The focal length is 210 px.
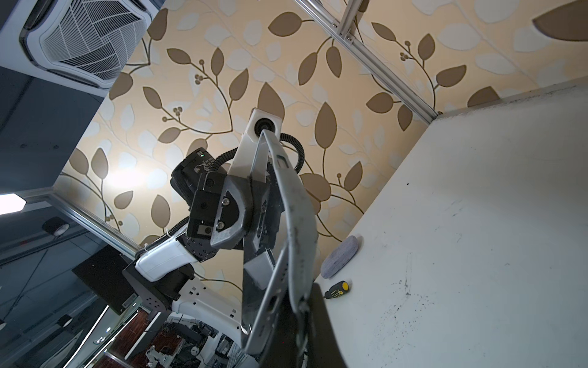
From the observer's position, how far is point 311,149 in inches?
30.03

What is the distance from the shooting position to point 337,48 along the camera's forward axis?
2.398 feet

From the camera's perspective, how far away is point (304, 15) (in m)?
0.71

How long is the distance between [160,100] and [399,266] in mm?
872

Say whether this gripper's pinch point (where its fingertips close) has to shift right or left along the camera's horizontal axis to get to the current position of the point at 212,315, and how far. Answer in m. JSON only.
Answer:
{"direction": "left", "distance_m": 0.198}

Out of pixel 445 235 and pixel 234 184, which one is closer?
pixel 234 184

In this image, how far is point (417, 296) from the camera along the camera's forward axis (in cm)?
36.5

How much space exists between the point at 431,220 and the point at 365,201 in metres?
0.35

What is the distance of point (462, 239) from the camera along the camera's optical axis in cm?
35.6

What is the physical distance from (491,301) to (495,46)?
1.509ft

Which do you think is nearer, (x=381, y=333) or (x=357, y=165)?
(x=381, y=333)

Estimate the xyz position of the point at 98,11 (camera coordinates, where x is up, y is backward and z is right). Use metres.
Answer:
(1.178, -1.553, -1.531)

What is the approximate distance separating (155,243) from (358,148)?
66.4 cm

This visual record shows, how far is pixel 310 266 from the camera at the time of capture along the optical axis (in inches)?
3.33

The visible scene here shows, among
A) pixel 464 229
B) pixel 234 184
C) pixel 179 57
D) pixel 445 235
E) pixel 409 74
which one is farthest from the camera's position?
pixel 179 57

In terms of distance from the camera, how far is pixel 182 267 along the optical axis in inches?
19.38

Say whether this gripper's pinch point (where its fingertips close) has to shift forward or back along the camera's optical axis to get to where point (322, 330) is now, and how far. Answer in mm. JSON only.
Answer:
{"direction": "back", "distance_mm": 28}

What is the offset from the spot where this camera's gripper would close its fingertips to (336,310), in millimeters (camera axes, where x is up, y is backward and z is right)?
(-265, -432, 91)

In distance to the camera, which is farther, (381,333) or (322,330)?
(381,333)

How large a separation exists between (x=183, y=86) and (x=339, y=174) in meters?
0.63

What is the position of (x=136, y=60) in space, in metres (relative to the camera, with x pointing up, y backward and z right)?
(0.376, -0.701, -0.562)

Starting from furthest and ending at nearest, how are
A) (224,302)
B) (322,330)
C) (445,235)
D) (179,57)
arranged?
(179,57)
(224,302)
(445,235)
(322,330)

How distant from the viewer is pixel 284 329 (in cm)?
6.7

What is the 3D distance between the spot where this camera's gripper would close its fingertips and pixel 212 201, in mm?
178

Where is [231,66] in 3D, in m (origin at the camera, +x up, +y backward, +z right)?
(0.368, -0.720, -0.246)

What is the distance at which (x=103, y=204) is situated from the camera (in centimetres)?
75.2

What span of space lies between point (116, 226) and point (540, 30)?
1239 millimetres
